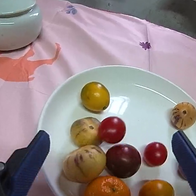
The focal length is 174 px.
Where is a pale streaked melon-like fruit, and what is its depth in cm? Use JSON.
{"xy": [85, 131], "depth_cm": 18.5}
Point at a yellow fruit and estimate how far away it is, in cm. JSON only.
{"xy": [95, 96], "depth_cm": 22.5}
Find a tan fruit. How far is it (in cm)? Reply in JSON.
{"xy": [183, 115], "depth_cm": 24.4}
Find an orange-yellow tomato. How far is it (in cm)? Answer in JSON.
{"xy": [156, 195], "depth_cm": 14.6}
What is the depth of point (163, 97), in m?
0.289
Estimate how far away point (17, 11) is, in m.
0.253
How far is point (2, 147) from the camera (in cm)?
17.1
